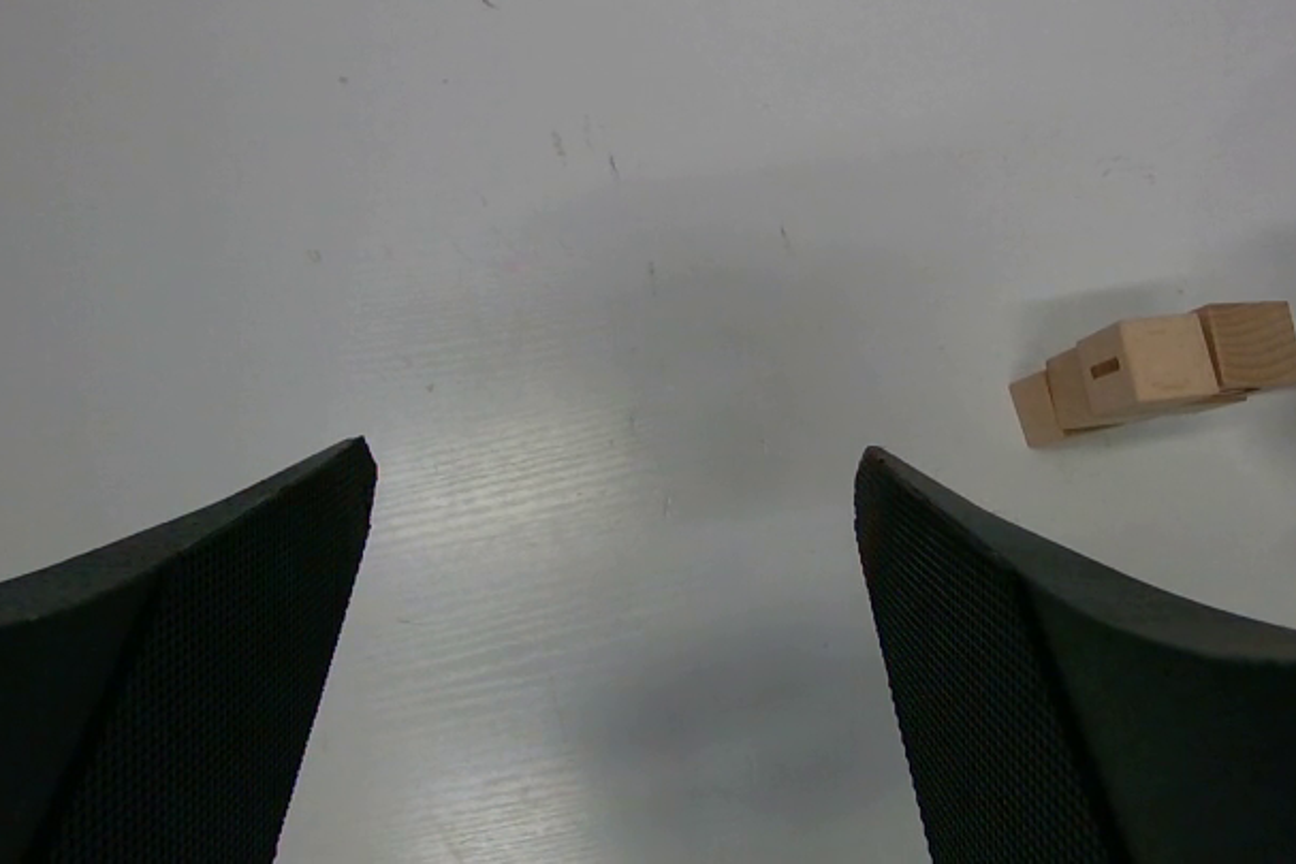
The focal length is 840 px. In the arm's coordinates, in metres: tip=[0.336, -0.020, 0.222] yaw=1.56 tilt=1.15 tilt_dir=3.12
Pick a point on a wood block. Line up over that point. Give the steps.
Wood block: at (1250, 336)
Where the gripper would land: (620, 532)
Gap right in the picture ≈ 0.220 m
Gap up in the picture ≈ 0.064 m
Picture right, in the arm's axes = (cos(yaw), sin(yaw)) = (cos(1.56), sin(1.56)) = (0.011, 1.000)
Picture up, in the arm's axes = (-sin(yaw), cos(yaw)) = (-1.000, 0.011)
Move = gap right × picture right + gap up × picture up = 0.220 × (0.011, 1.000) + 0.064 × (-1.000, 0.011) = (-0.062, 0.221) m
Target = tip + move = (0.336, -0.020) + (-0.062, 0.221) = (0.274, 0.201) m
Length of the move = √((-0.062)² + 0.221²) = 0.230 m
Lined up to begin with (within 0.02 m)? 0.230 ≥ 0.02, so no
